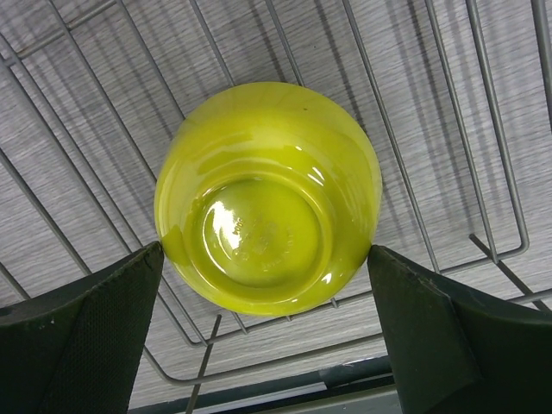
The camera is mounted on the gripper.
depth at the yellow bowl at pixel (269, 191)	0.126 m
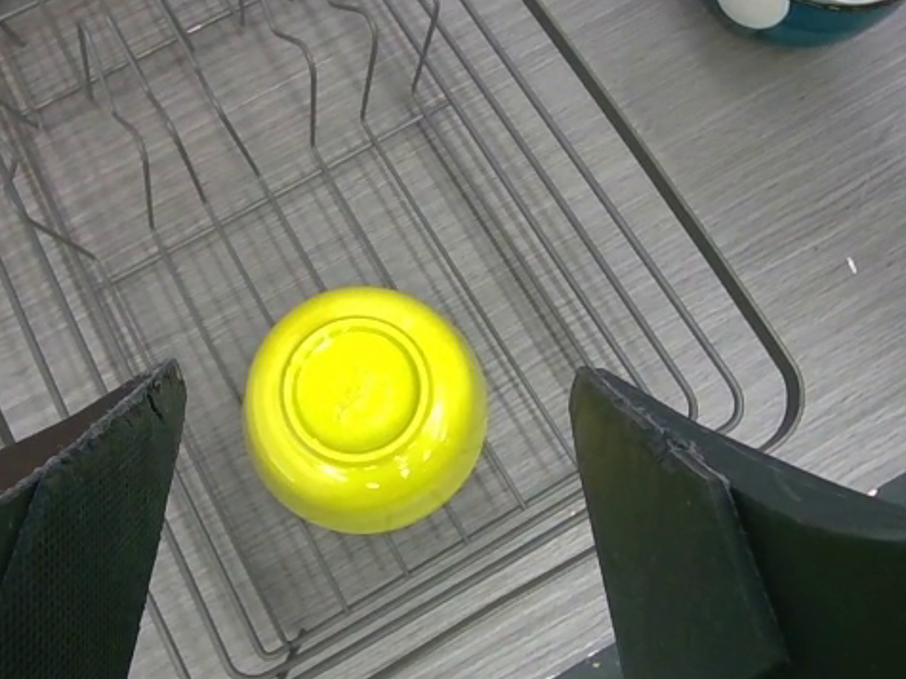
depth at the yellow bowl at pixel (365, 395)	0.298 m
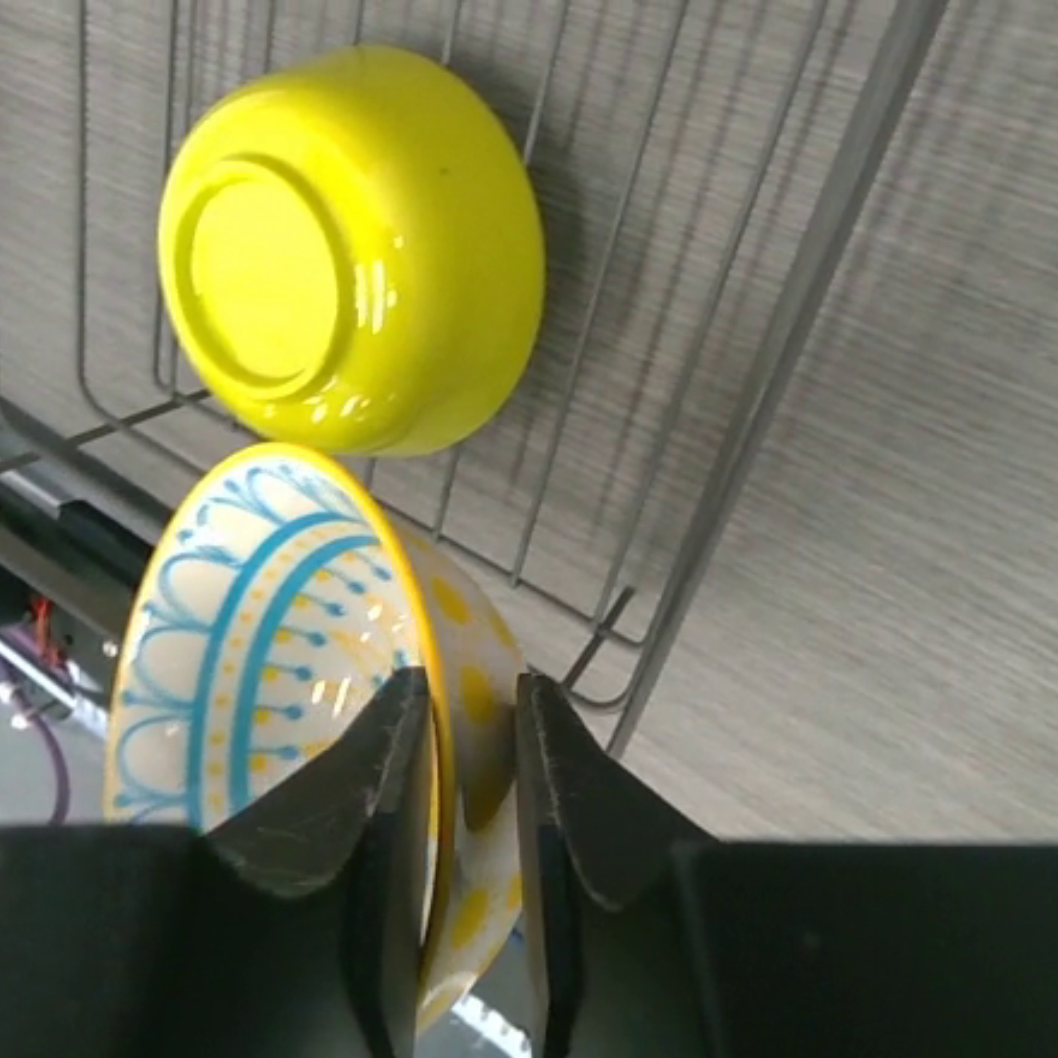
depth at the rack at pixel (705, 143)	0.235 m
